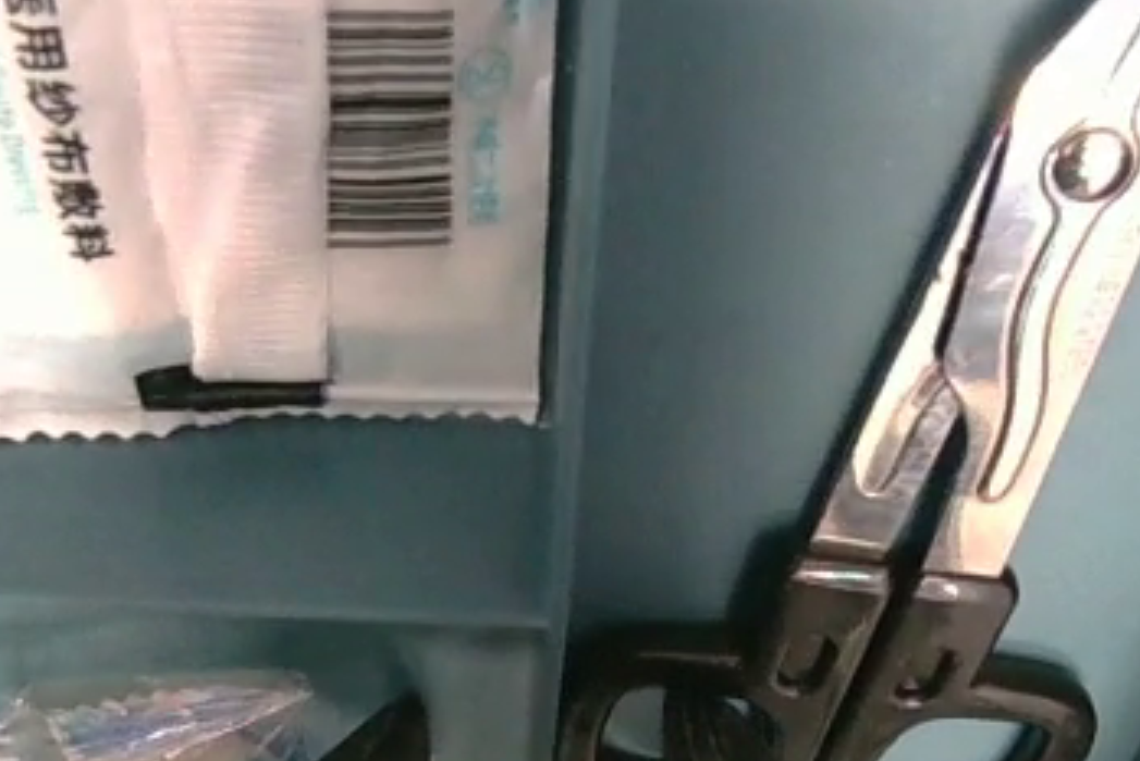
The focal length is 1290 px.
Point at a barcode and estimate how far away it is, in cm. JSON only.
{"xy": [390, 57], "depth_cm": 9.0}
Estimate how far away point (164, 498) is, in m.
0.11
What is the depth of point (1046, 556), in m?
0.13
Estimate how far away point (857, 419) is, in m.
0.12
